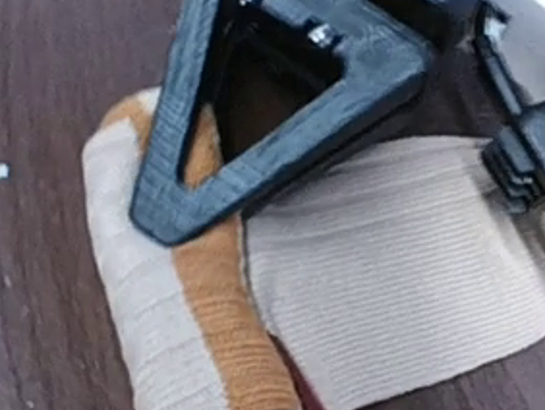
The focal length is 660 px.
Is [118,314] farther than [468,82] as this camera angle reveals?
No

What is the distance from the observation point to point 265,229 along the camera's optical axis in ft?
0.613

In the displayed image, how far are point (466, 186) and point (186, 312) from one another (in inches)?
4.43

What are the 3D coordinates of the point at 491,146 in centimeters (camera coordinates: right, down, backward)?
(6.1, -1.7, -17.5)

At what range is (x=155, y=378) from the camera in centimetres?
14.3

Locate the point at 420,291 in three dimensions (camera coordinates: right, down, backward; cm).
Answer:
(4.4, 2.6, -19.2)

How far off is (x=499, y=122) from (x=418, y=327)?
0.094m

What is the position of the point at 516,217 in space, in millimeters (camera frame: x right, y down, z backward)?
(83, 4, -214)

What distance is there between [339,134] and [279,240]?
44mm

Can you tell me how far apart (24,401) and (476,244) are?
0.472 feet

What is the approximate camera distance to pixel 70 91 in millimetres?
190

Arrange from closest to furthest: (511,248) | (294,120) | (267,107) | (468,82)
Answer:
(294,120)
(267,107)
(511,248)
(468,82)

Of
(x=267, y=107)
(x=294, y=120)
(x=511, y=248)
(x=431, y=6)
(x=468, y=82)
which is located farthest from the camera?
(x=468, y=82)

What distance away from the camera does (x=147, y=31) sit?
0.208m

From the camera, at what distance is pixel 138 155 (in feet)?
0.542

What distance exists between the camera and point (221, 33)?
16.2cm

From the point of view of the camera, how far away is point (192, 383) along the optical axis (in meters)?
0.139

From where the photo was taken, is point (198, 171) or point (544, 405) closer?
point (198, 171)

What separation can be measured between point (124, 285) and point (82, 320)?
1.8cm

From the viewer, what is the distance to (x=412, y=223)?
0.203 meters

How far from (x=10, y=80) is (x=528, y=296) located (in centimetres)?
17.8

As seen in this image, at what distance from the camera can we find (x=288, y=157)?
0.154 m

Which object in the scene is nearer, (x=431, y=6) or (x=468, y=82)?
(x=431, y=6)
